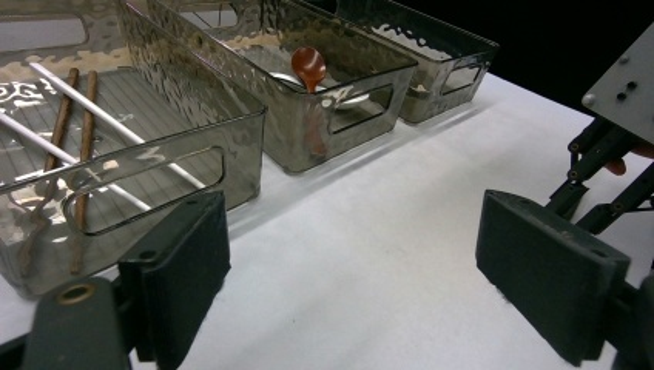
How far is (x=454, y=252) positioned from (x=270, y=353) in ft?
0.496

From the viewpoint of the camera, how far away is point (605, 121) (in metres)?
0.246

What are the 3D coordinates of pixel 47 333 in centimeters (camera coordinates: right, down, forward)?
(-4.1, 2.2, 4.9)

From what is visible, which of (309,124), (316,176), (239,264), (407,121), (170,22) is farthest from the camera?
(407,121)

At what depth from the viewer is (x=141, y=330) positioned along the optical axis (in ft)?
0.213

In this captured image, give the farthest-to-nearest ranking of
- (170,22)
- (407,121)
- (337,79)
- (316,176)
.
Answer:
(337,79), (407,121), (170,22), (316,176)

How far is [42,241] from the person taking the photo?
0.158 metres

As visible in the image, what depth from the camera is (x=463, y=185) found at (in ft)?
1.038

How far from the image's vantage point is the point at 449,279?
231mm

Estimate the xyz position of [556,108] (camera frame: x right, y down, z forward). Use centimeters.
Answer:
(34.5, -11.6, 50.0)

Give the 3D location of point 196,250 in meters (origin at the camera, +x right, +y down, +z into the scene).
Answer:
(-0.030, 0.015, 0.077)

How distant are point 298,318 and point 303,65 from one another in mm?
282

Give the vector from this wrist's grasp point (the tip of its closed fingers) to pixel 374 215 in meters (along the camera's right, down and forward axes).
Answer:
(0.028, 0.016, 0.154)

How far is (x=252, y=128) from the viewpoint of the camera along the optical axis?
8.32 inches

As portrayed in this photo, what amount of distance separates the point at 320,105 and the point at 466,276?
6.40 inches

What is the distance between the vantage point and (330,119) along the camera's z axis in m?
0.272

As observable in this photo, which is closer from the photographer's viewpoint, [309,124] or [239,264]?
[239,264]

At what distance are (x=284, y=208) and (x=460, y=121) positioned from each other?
0.273 meters

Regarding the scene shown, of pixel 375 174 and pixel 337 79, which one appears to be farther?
pixel 337 79

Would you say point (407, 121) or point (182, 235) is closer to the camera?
point (182, 235)

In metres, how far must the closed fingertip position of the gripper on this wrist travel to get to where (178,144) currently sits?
0.115

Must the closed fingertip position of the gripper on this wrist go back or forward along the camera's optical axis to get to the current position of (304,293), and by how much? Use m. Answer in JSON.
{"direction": "forward", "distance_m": 0.092}

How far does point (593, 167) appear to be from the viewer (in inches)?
10.01

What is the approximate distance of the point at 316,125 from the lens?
0.864 ft

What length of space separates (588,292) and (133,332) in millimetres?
88

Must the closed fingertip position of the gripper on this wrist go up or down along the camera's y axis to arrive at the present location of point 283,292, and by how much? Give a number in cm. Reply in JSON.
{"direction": "down", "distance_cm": 5.8}

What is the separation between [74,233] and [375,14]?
520 mm
